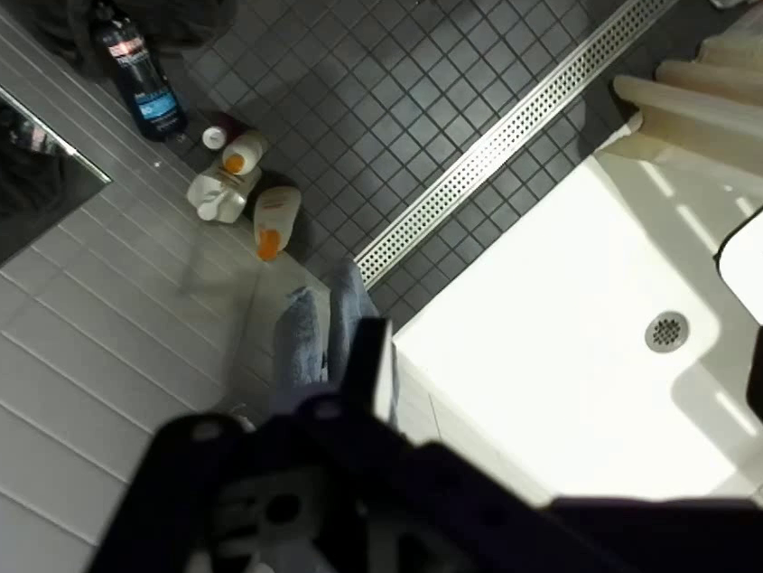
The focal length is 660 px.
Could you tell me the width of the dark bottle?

Measured across, the dark bottle comes to 7.5 centimetres.

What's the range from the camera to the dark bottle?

The estimated depth of the dark bottle from the camera is 103.9 centimetres.

